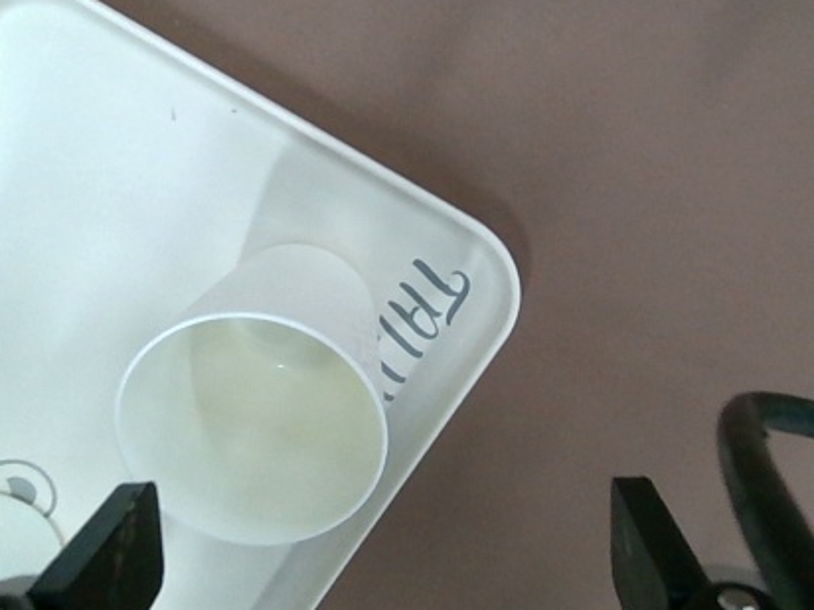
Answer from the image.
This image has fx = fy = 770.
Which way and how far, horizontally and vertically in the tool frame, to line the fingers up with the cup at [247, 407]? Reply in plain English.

Aligning the claw with the cup at [247, 407] in the gripper frame takes 54 mm left and 21 mm down.

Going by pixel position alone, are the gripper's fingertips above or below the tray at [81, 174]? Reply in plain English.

In the picture, the gripper's fingertips are below the tray at [81, 174].

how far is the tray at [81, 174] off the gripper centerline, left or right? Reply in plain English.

The lateral move that lines the hand up with the tray at [81, 174] is 116 mm left.

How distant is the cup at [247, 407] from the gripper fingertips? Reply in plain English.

Measured at the fingertips, my distance to the cup at [247, 407] is 120 mm.

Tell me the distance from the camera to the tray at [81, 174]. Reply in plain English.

Measured from the camera, the tray at [81, 174] is 276 mm away.

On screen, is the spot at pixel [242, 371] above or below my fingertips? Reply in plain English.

In the image, the spot at pixel [242, 371] is above the fingertips.

